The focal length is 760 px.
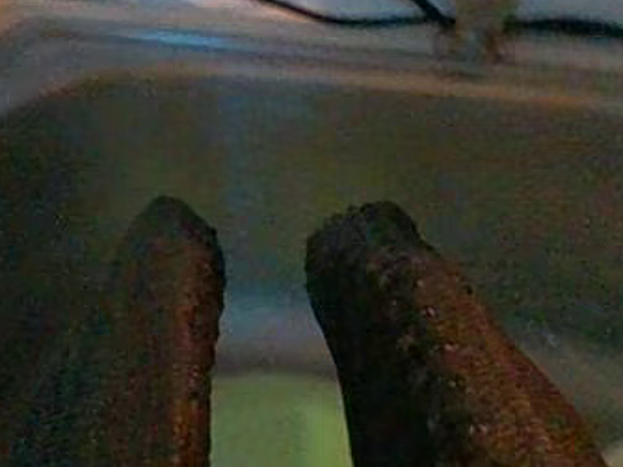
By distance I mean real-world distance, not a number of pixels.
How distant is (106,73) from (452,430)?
1.101 feet

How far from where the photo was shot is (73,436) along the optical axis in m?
0.06

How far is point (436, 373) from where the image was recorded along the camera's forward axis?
0.228 ft

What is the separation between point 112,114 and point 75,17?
0.09m

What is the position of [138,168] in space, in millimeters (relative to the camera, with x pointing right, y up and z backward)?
(-92, 34, -385)

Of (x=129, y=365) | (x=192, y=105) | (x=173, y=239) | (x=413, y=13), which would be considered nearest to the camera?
(x=129, y=365)

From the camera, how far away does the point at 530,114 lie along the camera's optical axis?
15.96 inches

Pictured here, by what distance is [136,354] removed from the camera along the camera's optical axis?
0.07 m

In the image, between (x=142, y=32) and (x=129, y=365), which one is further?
(x=142, y=32)

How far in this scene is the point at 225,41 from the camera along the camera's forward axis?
15.90 inches

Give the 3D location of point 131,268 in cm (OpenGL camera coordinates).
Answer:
(-2.0, -0.4, -8.1)

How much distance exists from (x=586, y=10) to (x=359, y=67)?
16.4 centimetres

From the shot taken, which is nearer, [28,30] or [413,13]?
[28,30]

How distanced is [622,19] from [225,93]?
254mm

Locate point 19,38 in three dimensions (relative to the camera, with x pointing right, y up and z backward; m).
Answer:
(-0.158, 0.106, -0.380)

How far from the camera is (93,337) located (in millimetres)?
69

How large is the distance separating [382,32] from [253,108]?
104 mm

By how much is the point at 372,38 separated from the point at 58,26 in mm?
182

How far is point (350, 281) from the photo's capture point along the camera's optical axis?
0.09 m

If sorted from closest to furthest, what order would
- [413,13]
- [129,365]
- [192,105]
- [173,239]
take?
[129,365]
[173,239]
[192,105]
[413,13]

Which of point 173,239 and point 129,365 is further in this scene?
point 173,239

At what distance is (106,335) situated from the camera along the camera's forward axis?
69mm

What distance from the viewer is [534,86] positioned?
406mm
